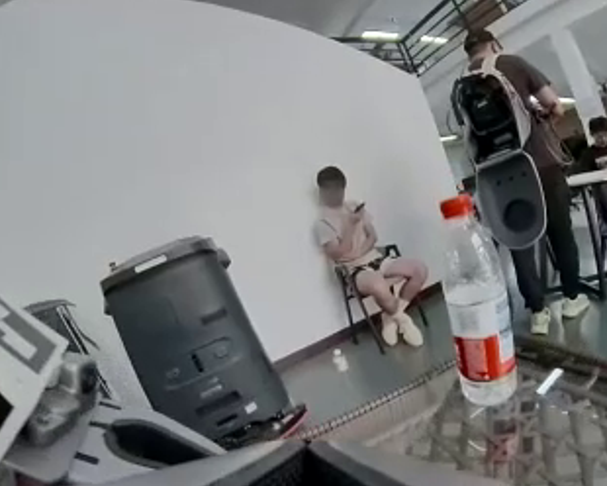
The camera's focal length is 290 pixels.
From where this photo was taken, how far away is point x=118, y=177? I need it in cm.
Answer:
166 cm
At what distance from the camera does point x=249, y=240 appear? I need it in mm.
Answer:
1936 mm
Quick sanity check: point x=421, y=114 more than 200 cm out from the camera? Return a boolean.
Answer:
true
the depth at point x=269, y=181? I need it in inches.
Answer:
80 in
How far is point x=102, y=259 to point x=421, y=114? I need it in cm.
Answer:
286 cm
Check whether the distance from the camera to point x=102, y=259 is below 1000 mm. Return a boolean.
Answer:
false
